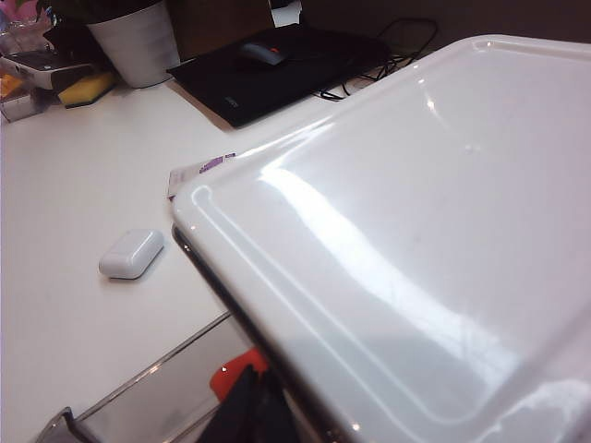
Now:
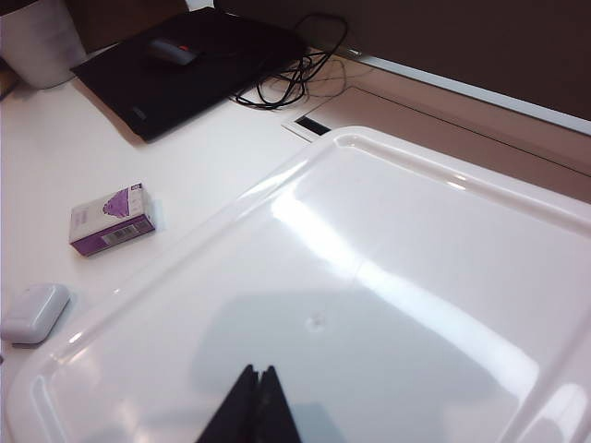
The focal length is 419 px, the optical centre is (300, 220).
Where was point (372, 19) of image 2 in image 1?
[465, 17]
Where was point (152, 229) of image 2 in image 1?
hidden
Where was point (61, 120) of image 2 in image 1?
[156, 111]
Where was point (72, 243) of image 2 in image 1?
[170, 197]
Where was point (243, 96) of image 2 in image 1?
[328, 91]
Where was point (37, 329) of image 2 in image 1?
[134, 265]
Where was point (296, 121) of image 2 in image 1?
hidden
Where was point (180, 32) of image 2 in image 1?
[269, 42]
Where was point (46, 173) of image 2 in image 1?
[142, 150]
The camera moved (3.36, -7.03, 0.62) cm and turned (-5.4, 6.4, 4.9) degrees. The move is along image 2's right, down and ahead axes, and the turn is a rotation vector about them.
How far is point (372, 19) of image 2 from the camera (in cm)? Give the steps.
In image 1: (465, 17)
Lens distortion: small
With the camera's turn undone = (465, 17) rotated by (5.4, -6.4, -4.9) degrees = (401, -38)
Disparity in y = -38 - 19 = -57 px
Pixels from centre = -38 - 220 = -258 px
Depth = (focal length · move down - pixels from centre · move ahead) / disparity = (419 · (-7.03) - (-258) · 0.62) / (-57) = (-2945.57 - (-159.96)) / (-57) = -2785.61 / (-57) = 48.9 cm
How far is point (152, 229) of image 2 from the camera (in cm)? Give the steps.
In image 1: hidden, so can't triangulate
Depth ≈ 41.9 cm
